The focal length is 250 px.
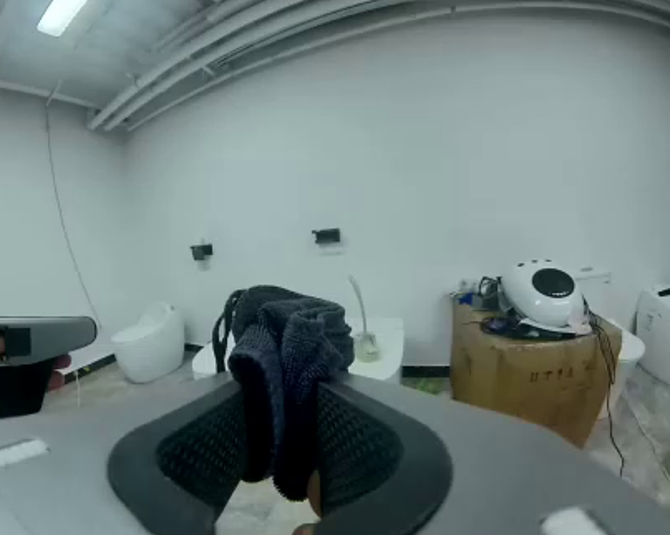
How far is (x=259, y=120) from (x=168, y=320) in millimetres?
1865

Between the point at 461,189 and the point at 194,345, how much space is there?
8.776ft

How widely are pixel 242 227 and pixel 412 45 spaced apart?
74.17 inches

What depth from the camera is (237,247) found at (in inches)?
76.34

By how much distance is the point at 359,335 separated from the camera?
1.24 meters

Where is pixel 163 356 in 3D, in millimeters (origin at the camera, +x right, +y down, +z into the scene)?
(-1410, 798, 1752)

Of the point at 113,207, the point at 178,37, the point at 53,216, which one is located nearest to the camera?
the point at 178,37

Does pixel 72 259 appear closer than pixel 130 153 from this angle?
Yes

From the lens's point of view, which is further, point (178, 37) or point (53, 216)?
point (53, 216)

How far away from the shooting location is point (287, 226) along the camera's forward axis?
1.81 metres

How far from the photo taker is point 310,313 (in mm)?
105

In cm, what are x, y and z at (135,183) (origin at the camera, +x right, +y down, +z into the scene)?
(-219.5, -92.8, 211.6)

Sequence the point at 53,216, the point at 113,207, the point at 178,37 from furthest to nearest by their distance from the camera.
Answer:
the point at 113,207 → the point at 53,216 → the point at 178,37

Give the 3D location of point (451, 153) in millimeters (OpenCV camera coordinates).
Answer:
(768, -706, 1475)

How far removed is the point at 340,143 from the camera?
1614 millimetres

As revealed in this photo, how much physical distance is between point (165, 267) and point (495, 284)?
2.72 metres

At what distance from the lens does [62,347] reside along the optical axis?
11.6 cm

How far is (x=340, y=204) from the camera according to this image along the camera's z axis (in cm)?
169.7

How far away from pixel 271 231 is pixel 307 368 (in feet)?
6.05

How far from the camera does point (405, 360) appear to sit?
178.5cm

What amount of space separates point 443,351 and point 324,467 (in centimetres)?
185.8

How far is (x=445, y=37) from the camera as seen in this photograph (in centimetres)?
131.9

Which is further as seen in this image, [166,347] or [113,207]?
[113,207]
